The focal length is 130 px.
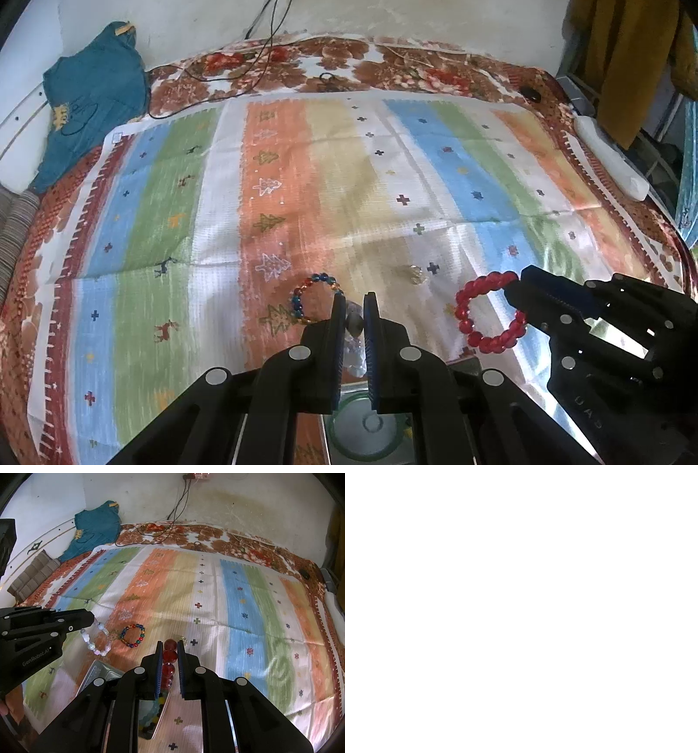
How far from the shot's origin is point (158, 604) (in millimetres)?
358

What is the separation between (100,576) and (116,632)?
277mm

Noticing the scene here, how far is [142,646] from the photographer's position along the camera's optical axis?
28.3 cm

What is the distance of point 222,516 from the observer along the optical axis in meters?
0.641

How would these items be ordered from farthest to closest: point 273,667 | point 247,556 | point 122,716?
point 247,556 > point 273,667 > point 122,716

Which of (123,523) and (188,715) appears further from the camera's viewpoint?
(123,523)

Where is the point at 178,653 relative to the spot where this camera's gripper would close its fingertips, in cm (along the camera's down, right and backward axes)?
(-0.6, 0.4, 2.9)

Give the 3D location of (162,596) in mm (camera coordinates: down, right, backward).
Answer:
(-49, -27, -379)

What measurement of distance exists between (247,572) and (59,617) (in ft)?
2.045

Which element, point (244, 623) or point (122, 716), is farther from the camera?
point (244, 623)

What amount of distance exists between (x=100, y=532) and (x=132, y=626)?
74.4 centimetres

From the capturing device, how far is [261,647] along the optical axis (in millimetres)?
271

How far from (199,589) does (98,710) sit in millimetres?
393

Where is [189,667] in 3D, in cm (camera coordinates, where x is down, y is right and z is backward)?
(3.5, 1.1, -8.2)

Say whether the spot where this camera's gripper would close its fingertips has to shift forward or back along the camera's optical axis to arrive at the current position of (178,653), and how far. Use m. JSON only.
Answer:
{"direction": "back", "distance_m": 0.029}

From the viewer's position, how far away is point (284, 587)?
1.465 feet

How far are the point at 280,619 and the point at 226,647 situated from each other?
24.2 centimetres

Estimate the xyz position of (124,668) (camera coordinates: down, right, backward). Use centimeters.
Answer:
(11.5, -9.9, -24.7)

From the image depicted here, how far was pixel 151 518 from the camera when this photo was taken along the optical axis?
2.525 feet

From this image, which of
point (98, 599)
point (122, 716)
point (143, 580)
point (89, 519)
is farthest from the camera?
point (89, 519)

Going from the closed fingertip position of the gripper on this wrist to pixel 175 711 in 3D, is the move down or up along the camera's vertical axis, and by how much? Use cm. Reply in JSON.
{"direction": "down", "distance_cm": 13.9}

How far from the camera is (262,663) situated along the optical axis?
245 mm

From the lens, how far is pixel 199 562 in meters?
0.510

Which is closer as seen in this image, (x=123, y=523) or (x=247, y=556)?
(x=247, y=556)

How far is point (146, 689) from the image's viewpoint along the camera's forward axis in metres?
0.064

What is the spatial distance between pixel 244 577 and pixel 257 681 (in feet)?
1.293

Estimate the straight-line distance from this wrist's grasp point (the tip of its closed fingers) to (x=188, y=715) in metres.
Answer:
0.156
